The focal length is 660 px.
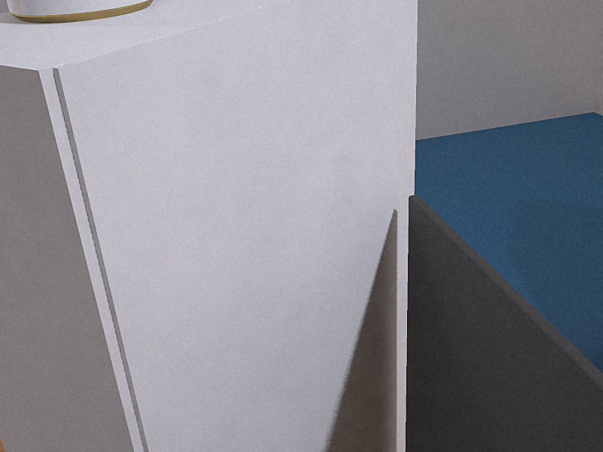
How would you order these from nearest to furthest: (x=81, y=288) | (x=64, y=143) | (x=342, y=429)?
(x=64, y=143) → (x=81, y=288) → (x=342, y=429)

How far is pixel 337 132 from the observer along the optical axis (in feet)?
1.511

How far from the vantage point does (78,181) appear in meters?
0.290

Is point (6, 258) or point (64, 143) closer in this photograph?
point (64, 143)

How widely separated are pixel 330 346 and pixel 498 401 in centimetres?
13.5

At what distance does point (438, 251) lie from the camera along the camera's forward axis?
51.2 centimetres

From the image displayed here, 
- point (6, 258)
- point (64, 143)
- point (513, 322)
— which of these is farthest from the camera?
point (513, 322)

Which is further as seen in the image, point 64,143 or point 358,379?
point 358,379

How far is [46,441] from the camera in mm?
429

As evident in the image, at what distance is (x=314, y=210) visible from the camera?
1.502ft

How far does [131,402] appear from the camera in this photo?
1.148ft

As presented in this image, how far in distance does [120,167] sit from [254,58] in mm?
109

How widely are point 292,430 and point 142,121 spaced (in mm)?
289

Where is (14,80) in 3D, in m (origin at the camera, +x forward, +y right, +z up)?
(0.275, -0.120, 0.061)

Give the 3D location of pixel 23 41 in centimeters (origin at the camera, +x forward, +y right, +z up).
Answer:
(32.3, -13.7, 9.1)

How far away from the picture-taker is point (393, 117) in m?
0.529

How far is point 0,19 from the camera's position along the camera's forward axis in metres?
0.390

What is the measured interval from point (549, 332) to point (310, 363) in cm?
18.9

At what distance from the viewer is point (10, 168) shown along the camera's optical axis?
0.307 meters

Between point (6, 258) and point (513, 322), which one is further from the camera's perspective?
point (513, 322)

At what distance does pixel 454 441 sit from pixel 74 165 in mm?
403

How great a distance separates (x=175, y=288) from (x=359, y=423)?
32.0 cm

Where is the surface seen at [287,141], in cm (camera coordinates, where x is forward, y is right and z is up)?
(41.2, -0.9, 5.3)
